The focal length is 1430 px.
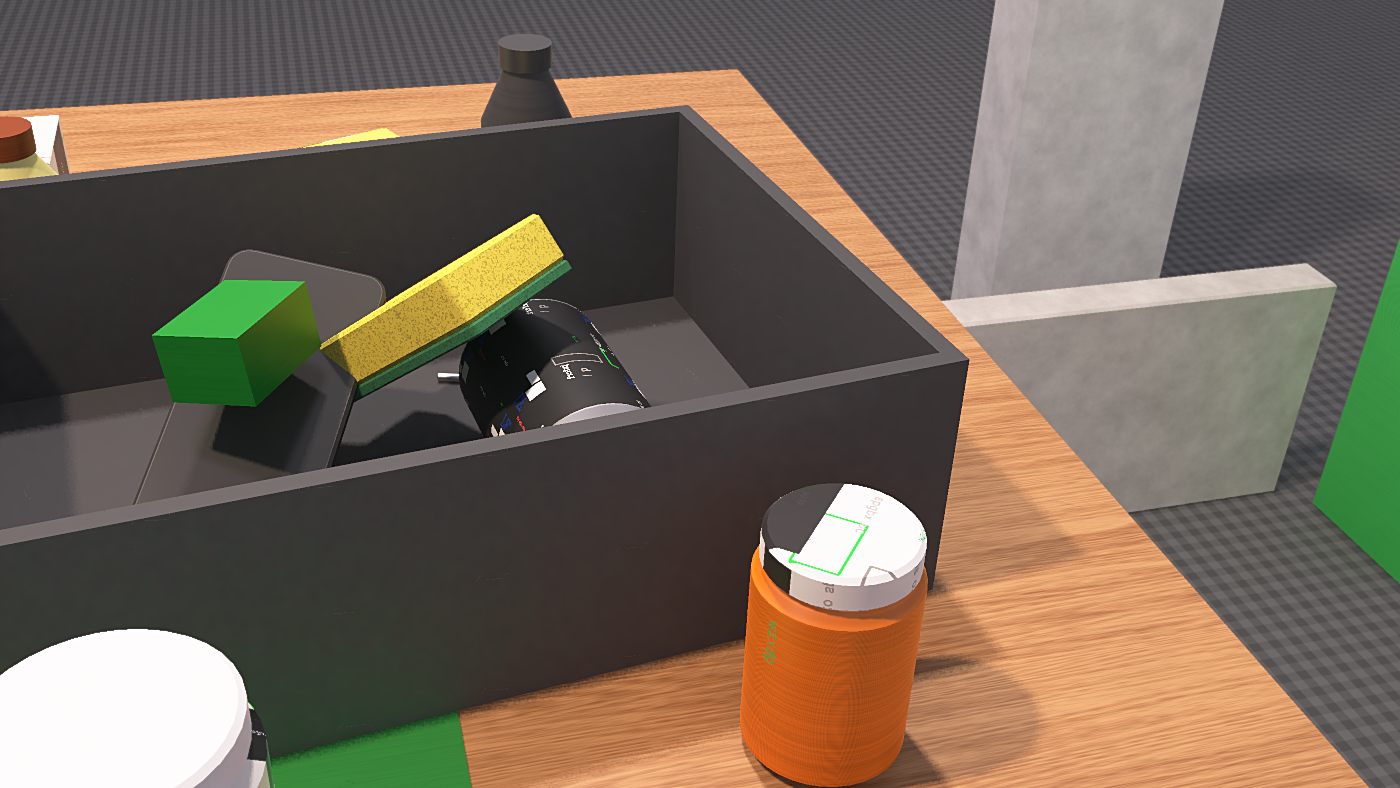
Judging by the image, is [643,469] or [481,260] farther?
[481,260]

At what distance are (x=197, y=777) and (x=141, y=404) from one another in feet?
1.368

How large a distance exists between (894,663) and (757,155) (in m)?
0.620

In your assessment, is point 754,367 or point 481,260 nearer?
point 481,260

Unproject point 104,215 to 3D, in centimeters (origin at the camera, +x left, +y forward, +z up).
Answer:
(29.4, 70.5, 8.8)

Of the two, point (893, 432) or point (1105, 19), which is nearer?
point (893, 432)

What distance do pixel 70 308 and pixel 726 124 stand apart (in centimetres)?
54.6

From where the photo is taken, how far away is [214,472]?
0.630 meters

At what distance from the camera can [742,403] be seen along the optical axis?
54.3 cm

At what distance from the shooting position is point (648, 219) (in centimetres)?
82.8

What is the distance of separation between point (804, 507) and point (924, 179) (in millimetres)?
2834

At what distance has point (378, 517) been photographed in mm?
504

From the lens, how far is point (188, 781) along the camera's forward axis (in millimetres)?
363

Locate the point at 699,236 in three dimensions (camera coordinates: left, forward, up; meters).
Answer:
(0.000, 0.805, 0.089)

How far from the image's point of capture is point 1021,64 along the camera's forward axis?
7.499 feet

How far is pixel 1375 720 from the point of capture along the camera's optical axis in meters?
1.829

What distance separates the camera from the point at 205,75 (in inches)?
143.71
